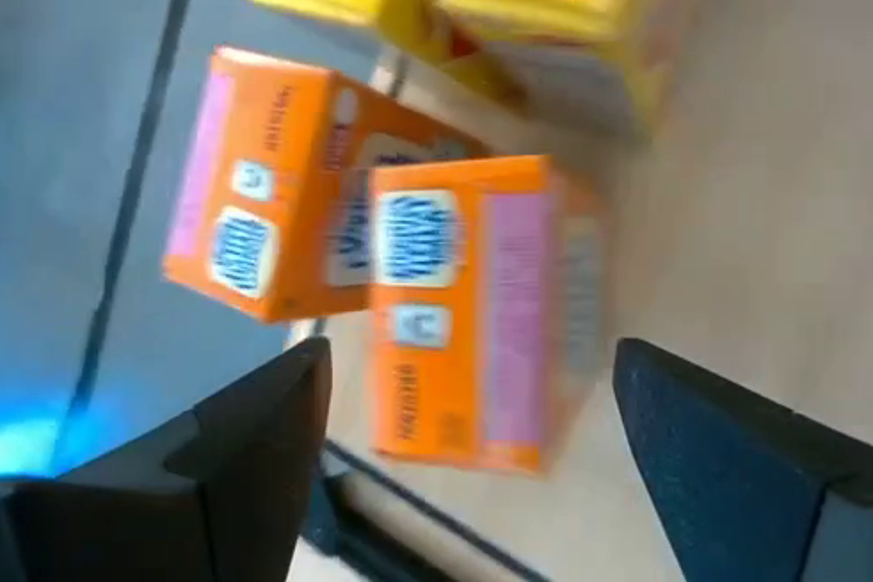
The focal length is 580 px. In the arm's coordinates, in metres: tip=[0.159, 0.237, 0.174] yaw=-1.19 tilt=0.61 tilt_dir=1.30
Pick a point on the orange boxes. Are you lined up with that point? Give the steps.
Orange boxes: at (461, 326)
Spot straight below the gripper: (494, 362)
Error right in the image ≈ -0.007 m
Error up in the image ≈ 0.007 m
Image right, in the arm's axes = (cos(yaw), sin(yaw)) = (cos(-1.19), sin(-1.19)) = (0.372, -0.928)
Image up, in the arm's axes = (-sin(yaw), cos(yaw)) = (0.928, 0.372)
Move = error right × image right + error up × image up = -0.007 × (0.372, -0.928) + 0.007 × (0.928, 0.372) = (0.004, 0.009) m
Target = tip + move = (0.159, 0.237) + (0.004, 0.009) = (0.163, 0.246) m
Length of the move = √(0.004² + 0.009²) = 0.010 m
Lined up (within 0.02 m)? 0.010 < 0.02, so yes
